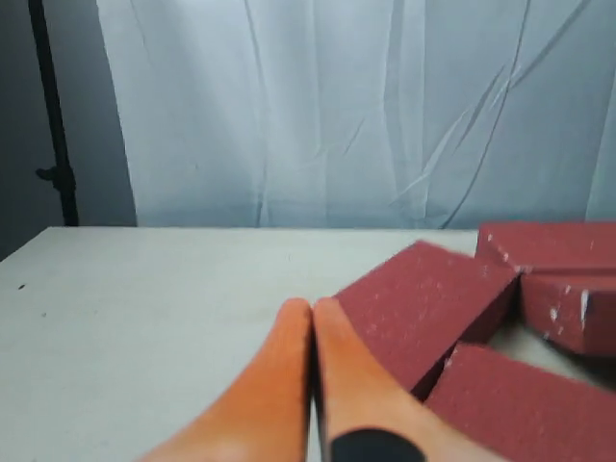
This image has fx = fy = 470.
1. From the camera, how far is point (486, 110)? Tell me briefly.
Along the camera's viewing axis, point (486, 110) is 27.3 inches out.
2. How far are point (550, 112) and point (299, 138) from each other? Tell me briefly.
The segment joining point (550, 112) and point (299, 138) has a length of 14.3 inches.
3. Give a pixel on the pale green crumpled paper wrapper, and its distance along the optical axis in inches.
The camera can't see the pale green crumpled paper wrapper from here.
